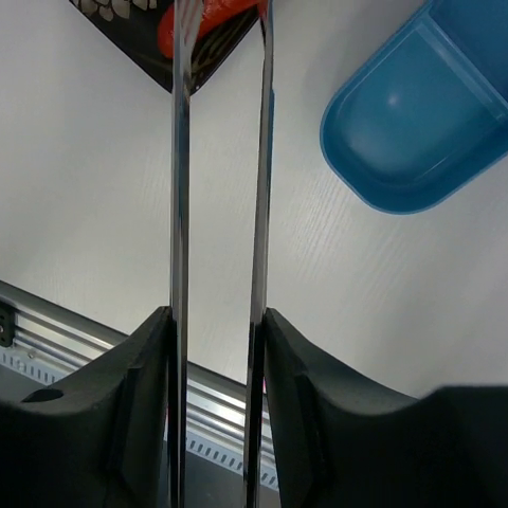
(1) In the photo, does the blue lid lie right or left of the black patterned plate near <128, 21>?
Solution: right
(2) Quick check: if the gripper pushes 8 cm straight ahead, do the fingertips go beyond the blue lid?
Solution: no
